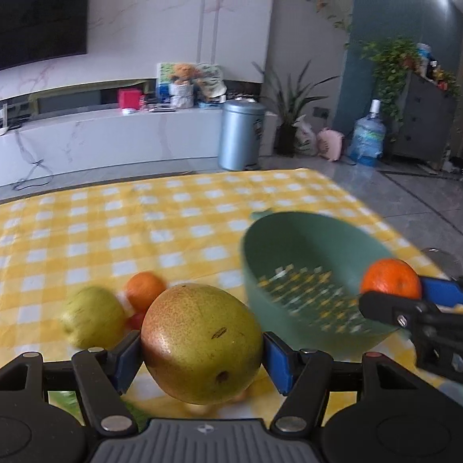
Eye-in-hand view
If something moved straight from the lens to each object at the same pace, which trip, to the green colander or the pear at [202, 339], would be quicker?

The pear.

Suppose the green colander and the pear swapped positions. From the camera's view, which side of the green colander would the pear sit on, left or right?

Right.

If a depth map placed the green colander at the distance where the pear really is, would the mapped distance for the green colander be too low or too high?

Too low.

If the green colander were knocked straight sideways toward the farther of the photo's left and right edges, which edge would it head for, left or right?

Left.

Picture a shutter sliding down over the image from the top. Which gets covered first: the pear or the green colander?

The green colander.

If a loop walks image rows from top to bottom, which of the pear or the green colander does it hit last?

The pear.

